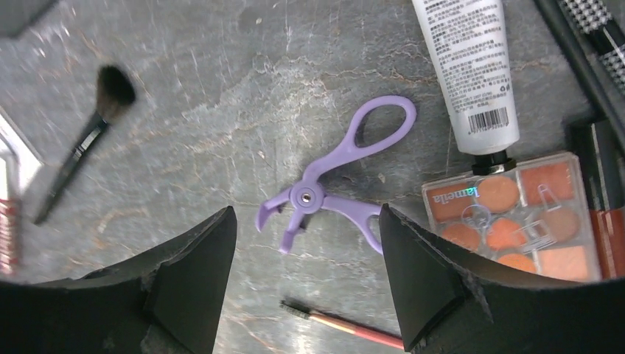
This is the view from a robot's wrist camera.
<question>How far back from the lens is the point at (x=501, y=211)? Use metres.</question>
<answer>0.153 m.</answer>
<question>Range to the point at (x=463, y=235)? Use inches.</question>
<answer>6.4 in.</answer>
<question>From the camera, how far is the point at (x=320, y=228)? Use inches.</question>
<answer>7.7 in.</answer>
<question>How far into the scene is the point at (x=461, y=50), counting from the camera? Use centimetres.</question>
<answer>13.2 cm.</answer>
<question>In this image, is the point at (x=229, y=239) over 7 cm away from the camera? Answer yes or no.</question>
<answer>Yes.</answer>
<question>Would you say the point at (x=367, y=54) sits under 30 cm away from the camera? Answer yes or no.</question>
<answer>Yes.</answer>
